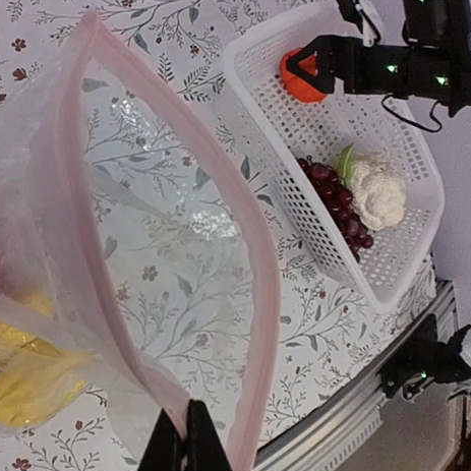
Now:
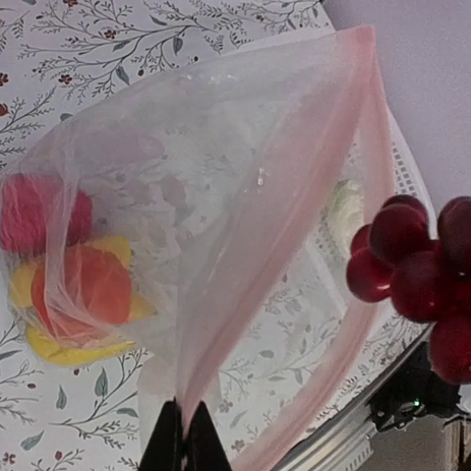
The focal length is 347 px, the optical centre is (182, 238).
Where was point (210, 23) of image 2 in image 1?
out of view
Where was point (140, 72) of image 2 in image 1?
[158, 40]
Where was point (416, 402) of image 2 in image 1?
[423, 374]
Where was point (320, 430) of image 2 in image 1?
[334, 398]
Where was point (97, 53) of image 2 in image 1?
[114, 20]
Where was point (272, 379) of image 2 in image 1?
[289, 345]
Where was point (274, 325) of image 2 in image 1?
[290, 290]
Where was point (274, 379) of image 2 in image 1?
[290, 345]
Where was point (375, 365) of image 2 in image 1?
[385, 335]
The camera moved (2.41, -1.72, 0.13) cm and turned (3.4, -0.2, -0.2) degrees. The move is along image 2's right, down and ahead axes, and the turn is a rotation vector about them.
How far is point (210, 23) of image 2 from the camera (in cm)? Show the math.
In image 1: out of view, so can't triangulate
Depth ≈ 43.7 cm
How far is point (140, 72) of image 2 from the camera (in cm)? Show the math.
In image 1: (158, 40)
Lens distortion: too large to triangulate
Depth ≈ 38.8 cm
